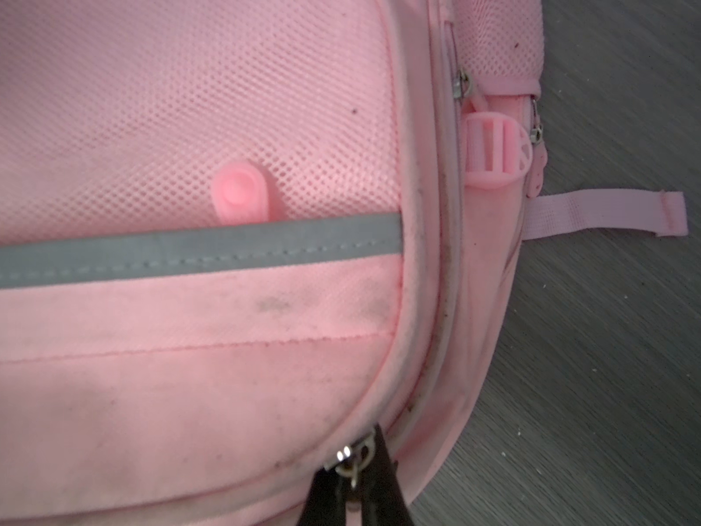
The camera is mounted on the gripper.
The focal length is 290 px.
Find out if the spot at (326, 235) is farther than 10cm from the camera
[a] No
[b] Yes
[a]

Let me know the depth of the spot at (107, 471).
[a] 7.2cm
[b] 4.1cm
[a]

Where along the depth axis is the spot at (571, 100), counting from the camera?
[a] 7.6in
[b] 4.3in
[a]

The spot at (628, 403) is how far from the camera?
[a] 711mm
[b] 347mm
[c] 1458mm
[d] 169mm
[d]

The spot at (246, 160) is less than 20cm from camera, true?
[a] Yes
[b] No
[a]

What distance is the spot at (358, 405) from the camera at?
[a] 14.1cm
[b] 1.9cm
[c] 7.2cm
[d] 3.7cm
[c]

